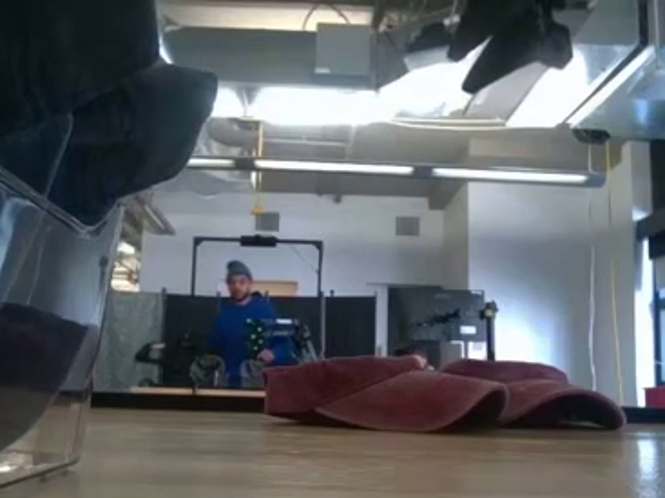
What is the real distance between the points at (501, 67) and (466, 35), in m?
0.055
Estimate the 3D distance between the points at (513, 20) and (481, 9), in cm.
7.2
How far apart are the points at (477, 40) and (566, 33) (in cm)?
10.8
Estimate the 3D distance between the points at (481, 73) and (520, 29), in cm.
4.7
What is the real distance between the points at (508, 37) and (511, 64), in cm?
2.6
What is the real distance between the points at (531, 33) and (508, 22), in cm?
2.4
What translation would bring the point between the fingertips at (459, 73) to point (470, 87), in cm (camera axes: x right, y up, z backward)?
1.3, -0.5, -1.6
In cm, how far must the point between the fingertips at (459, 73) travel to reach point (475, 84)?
2.3
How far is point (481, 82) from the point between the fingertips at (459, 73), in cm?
2.5
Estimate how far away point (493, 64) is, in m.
0.483
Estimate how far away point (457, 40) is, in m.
0.445
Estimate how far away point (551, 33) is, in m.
0.511
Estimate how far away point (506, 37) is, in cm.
48.6
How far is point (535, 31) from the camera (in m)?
0.478
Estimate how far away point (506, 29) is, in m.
0.488
